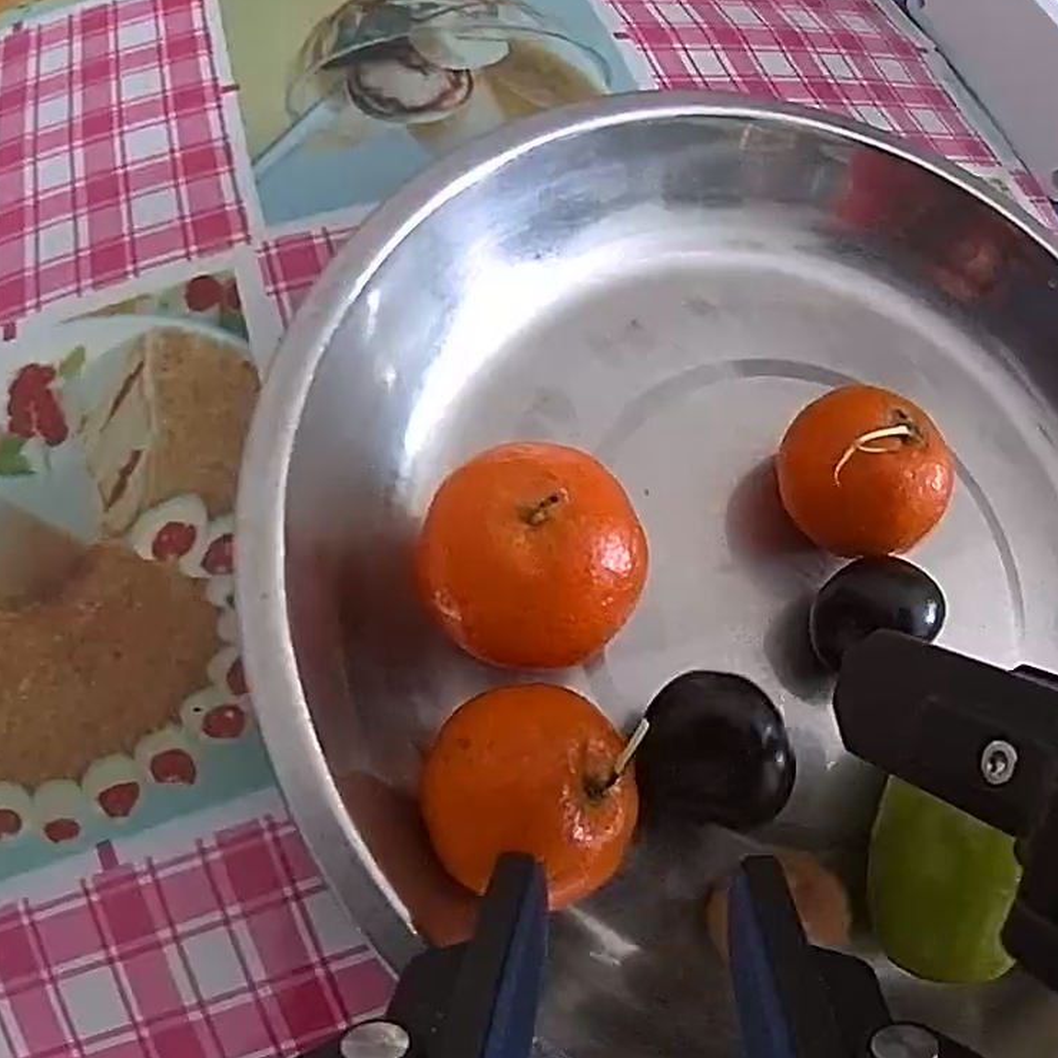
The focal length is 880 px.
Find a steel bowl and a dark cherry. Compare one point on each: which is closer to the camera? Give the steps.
Steel bowl: pixel (640, 275), depth ~ 19.3 cm
Dark cherry: pixel (879, 591), depth ~ 16.3 cm
Comparison: 16.3 < 19.3
Answer: dark cherry
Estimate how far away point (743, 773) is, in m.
0.147
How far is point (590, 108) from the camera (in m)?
0.165
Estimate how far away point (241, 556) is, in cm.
12.4
